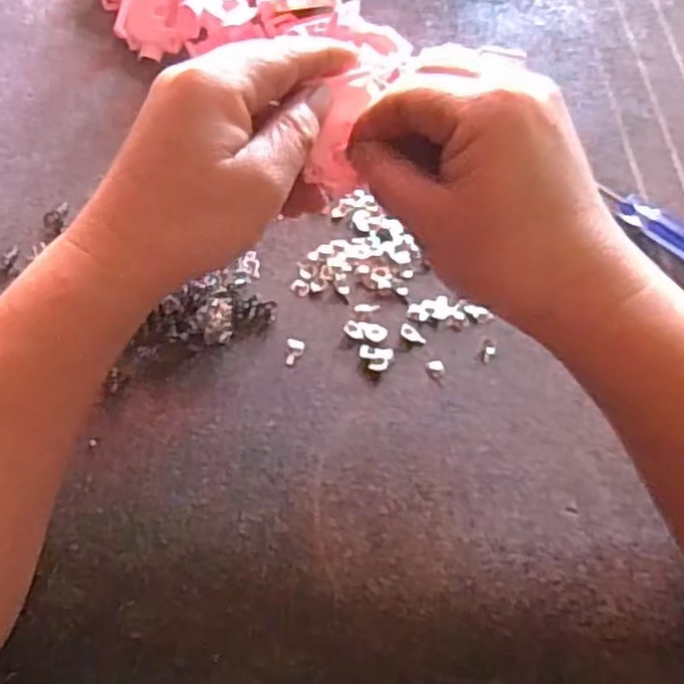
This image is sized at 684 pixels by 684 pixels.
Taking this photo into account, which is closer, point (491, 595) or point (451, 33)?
point (491, 595)

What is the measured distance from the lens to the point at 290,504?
0.328 metres

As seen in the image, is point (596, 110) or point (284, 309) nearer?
point (284, 309)

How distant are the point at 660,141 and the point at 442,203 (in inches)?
9.19

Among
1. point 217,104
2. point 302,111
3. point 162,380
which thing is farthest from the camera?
point 162,380

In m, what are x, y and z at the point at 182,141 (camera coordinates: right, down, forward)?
(-0.057, -0.072, 0.264)

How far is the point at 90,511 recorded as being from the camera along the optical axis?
0.313 meters

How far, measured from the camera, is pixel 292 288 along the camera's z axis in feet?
1.231

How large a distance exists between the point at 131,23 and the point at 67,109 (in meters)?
0.068

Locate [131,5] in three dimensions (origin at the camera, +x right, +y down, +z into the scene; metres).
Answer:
(-0.127, -0.203, 0.432)

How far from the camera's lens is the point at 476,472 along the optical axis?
34.8 centimetres

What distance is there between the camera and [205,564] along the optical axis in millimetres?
314

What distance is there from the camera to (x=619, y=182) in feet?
1.442

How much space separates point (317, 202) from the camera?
0.334 meters

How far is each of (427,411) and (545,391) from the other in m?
0.057

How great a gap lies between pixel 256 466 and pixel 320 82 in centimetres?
16.3

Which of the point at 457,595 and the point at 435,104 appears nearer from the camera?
the point at 435,104

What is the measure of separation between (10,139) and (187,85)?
0.187 meters

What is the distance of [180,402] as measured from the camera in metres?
0.340

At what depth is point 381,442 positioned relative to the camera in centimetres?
34.6

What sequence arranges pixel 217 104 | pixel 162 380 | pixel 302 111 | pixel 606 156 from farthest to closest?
pixel 606 156
pixel 162 380
pixel 302 111
pixel 217 104

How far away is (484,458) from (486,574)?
4.7cm

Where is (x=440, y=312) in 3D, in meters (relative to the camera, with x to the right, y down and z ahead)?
(0.045, -0.015, 0.381)
